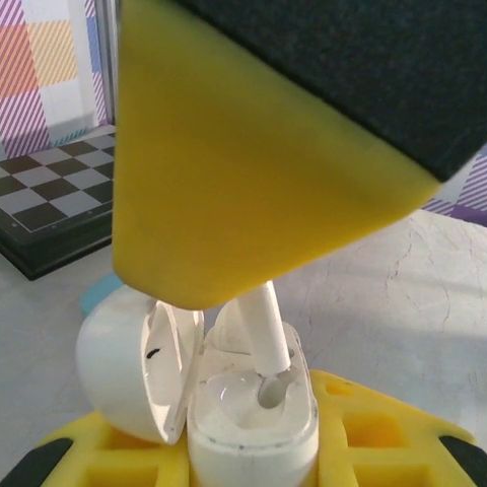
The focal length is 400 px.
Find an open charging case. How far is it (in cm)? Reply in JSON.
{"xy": [252, 421], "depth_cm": 5.9}
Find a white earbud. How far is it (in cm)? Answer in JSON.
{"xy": [272, 350], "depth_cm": 6.9}
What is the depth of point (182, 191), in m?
0.041
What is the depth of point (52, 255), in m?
0.391
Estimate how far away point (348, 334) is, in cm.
37.5
